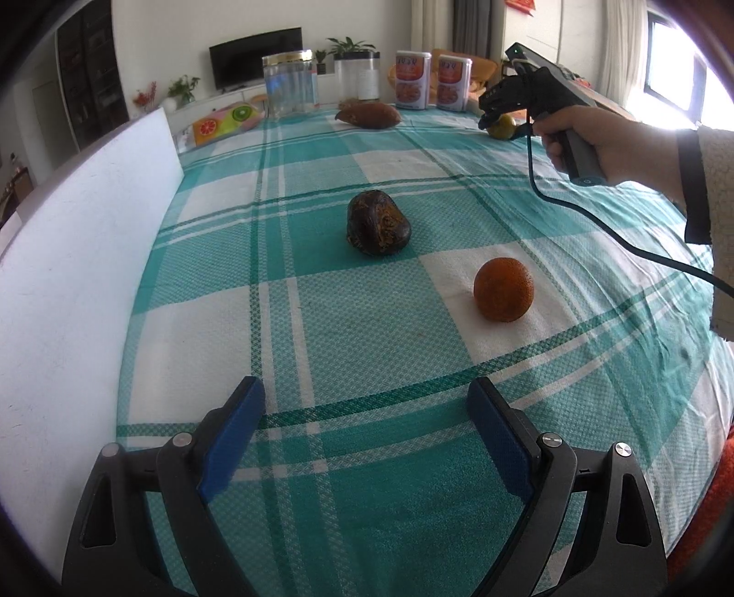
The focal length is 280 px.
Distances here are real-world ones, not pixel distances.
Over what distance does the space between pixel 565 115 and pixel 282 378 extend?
32.9 cm

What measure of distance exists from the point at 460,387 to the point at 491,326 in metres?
0.04

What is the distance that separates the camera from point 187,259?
0.556 feet

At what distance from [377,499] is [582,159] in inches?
11.87

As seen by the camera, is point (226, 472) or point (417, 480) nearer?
point (226, 472)

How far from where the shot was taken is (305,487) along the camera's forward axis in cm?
8.7

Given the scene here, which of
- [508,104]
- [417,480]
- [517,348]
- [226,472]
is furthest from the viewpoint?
[508,104]

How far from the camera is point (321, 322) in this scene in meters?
0.14

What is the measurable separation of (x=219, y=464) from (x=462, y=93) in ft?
1.97

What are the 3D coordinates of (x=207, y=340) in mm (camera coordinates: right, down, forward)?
(-82, 21, 128)

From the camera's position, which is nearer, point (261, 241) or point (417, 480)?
point (417, 480)

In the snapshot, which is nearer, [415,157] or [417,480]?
[417,480]

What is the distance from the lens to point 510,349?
0.406 ft

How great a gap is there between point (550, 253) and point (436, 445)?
15.5cm

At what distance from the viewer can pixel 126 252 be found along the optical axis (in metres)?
0.14

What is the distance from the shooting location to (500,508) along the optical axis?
0.255 ft

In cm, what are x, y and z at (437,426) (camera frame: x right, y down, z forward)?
(2.8, 5.1, 10.3)

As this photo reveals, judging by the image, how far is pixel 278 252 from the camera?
0.17 meters

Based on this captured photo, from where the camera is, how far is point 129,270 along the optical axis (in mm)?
144

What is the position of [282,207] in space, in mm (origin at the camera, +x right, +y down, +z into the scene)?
(-65, -71, 205)

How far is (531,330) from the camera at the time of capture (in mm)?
130

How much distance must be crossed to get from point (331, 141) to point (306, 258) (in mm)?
217

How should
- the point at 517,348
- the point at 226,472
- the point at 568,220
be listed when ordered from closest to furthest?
1. the point at 226,472
2. the point at 517,348
3. the point at 568,220
